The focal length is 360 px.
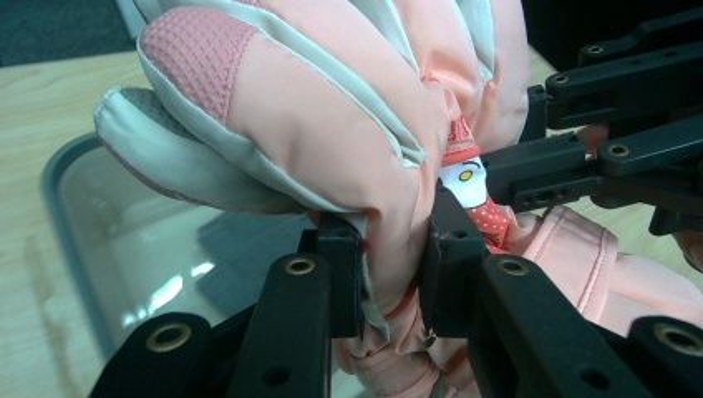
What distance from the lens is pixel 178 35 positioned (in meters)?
0.068

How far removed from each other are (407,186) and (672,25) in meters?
0.124

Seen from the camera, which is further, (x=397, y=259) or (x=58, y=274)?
(x=58, y=274)

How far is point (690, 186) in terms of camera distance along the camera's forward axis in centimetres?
10.0

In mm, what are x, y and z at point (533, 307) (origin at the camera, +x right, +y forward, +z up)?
(31, 60, -18)

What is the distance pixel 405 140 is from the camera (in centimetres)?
8.0

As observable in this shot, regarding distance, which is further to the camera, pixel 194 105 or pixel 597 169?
pixel 597 169

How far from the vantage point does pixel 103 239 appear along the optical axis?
0.273 metres

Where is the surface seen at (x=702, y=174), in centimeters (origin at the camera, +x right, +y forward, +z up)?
(9.7, 9.9, 0.7)

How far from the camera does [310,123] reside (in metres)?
0.072

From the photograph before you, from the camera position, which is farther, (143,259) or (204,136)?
(143,259)

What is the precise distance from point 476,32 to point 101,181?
0.889 feet

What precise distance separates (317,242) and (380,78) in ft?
0.125

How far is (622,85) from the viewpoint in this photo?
0.125 metres

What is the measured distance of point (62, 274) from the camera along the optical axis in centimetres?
26.8

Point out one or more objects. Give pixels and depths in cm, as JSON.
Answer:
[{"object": "glove", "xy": [315, 125], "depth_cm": 7.2}, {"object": "container", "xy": [125, 241], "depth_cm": 28.6}]

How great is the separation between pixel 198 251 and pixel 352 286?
25.2 centimetres

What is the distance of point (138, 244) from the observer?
0.288 meters
